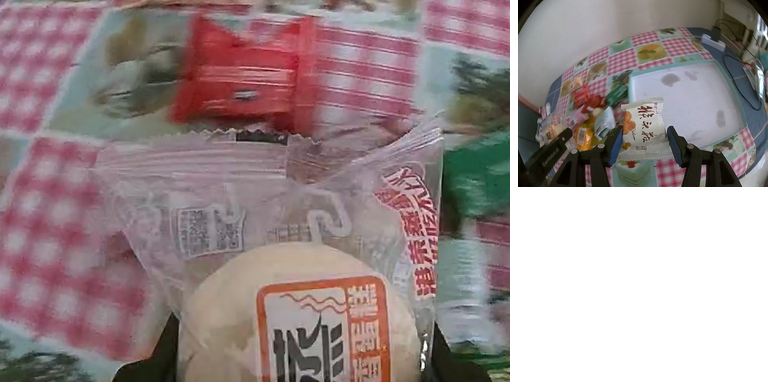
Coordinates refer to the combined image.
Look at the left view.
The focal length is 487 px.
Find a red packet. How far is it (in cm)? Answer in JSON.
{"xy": [248, 77], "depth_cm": 26.7}
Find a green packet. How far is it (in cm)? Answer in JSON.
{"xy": [505, 160], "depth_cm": 24.6}
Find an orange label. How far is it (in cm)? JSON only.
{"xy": [299, 358], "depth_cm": 8.2}
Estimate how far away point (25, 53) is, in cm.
33.4
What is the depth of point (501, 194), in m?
0.238
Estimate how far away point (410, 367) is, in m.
0.087
